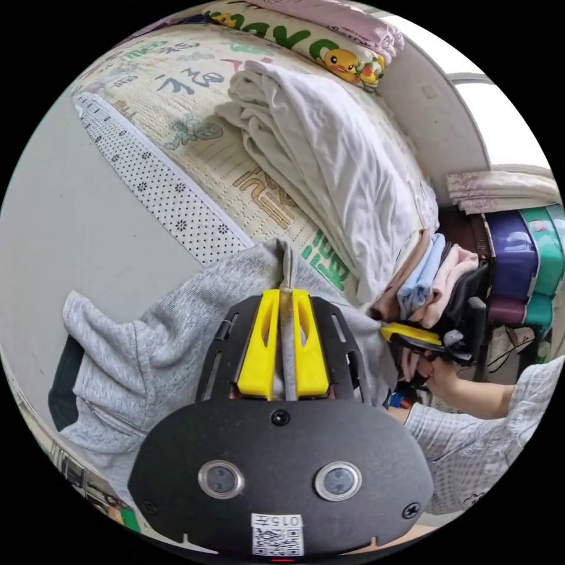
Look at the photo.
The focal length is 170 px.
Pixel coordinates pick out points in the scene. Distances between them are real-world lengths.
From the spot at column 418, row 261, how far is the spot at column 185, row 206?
About 37.6 centimeters, straight-line.
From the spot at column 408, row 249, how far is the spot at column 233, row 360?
About 37.4 centimeters, straight-line.
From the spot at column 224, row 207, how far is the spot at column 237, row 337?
About 11.8 centimeters, straight-line.
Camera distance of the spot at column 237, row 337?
Around 8.1 centimeters.
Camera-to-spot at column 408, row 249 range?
It's roughly 28.3 centimeters from the lens.
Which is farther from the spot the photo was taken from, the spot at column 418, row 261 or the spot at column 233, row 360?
The more distant is the spot at column 418, row 261.
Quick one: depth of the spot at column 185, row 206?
11.7 centimeters from the camera.
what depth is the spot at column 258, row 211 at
That's 15.2 centimeters.
